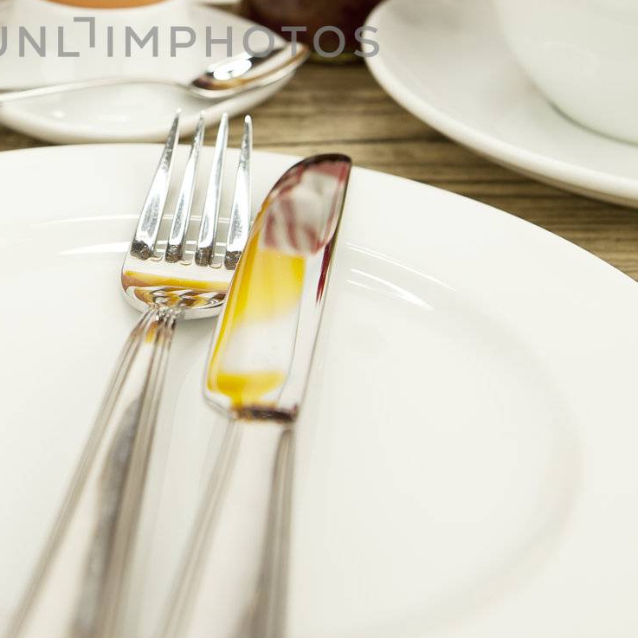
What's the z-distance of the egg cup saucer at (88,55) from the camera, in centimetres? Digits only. 55.0
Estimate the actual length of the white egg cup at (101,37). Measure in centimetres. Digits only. 5.4
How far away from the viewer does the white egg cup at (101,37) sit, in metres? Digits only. 0.551
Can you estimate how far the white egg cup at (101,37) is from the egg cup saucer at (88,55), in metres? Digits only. 0.006
